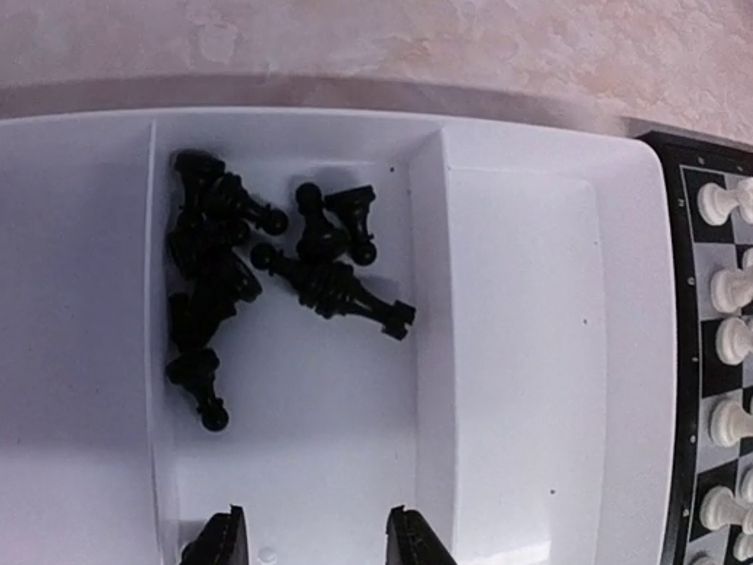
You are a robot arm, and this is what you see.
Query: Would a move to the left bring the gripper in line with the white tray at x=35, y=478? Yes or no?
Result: yes
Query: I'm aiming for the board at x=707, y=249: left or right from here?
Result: right
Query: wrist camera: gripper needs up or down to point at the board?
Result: up
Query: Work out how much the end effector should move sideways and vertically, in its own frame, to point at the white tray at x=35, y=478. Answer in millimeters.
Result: left 91 millimeters, then down 35 millimeters
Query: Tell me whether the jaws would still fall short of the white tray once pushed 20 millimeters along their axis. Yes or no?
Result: yes
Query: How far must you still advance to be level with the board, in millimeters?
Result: 93 millimeters
